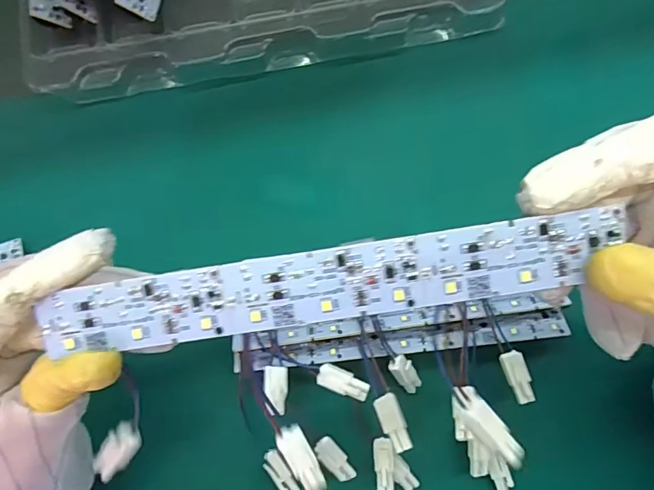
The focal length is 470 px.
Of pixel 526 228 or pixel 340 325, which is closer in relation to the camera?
pixel 526 228

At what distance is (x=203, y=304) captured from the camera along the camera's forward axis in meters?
0.154

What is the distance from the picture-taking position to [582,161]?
141 mm

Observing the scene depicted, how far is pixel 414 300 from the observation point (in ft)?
0.501

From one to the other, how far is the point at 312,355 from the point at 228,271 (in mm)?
130

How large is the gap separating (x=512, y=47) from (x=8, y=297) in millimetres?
325

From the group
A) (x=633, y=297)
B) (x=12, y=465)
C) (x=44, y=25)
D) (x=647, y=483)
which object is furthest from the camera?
(x=44, y=25)

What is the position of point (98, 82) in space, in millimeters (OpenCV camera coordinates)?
(-145, -103, 299)

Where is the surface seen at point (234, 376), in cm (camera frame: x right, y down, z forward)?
(-5.2, 7.4, 26.4)

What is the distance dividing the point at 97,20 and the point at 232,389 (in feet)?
0.843

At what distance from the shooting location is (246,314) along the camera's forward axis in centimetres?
15.5

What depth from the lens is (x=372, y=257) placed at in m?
0.150

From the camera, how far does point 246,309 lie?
0.507 ft

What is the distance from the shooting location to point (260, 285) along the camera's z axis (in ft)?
0.503

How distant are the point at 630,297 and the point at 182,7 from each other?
1.036ft

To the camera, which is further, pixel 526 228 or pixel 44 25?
pixel 44 25

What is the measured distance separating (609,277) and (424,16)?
0.757 feet

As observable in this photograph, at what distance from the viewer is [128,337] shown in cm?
15.7

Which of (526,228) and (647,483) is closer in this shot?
(526,228)

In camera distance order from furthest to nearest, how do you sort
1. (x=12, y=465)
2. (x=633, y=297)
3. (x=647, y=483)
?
(x=647, y=483) → (x=12, y=465) → (x=633, y=297)

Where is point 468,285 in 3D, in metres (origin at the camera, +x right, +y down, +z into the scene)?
(0.046, 0.013, 0.152)

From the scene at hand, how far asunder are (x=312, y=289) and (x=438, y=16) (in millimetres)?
236

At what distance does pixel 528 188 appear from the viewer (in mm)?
145
